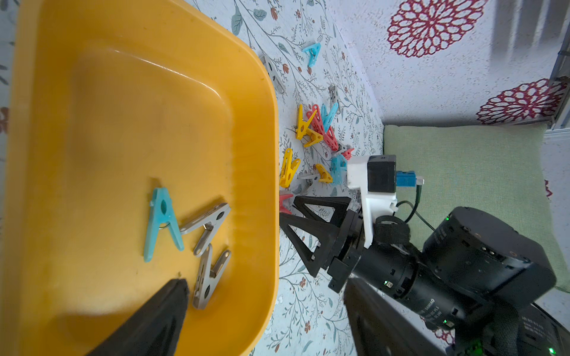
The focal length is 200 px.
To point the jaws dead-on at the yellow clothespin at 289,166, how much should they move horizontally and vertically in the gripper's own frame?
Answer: 2.9 centimetres right and 3.4 centimetres down
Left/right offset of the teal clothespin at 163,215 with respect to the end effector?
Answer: 8.9 centimetres left
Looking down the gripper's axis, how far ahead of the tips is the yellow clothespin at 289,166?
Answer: 21.2 centimetres
